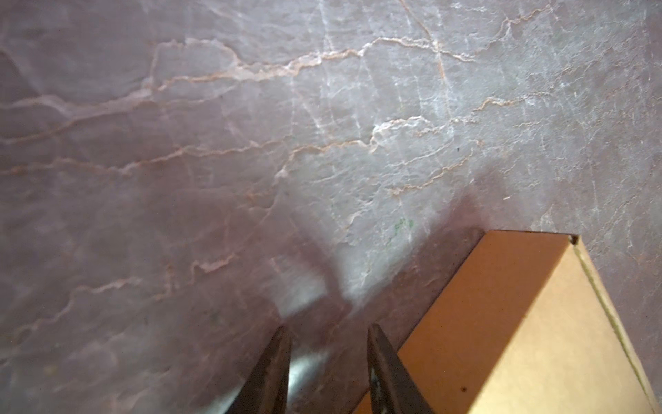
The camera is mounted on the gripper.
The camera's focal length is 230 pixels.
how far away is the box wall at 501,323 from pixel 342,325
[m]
0.066 metres
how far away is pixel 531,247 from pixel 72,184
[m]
0.191 metres
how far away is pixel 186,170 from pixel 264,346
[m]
0.073 metres
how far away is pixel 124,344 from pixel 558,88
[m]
0.288 metres
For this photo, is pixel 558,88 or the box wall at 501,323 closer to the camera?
the box wall at 501,323
